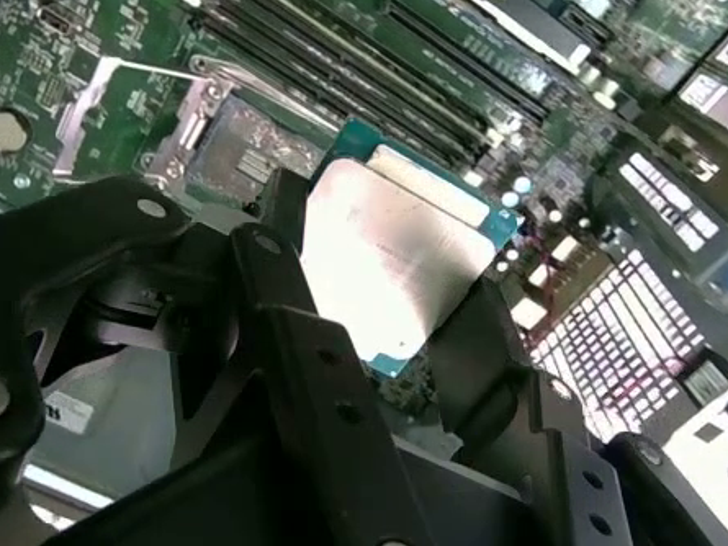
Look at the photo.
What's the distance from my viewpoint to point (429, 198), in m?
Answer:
0.146
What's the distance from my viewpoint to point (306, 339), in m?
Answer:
0.090
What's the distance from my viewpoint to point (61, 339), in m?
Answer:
0.098
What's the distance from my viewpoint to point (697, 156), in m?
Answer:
0.259
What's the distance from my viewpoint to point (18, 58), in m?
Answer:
0.298
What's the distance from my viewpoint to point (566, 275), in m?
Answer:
0.340
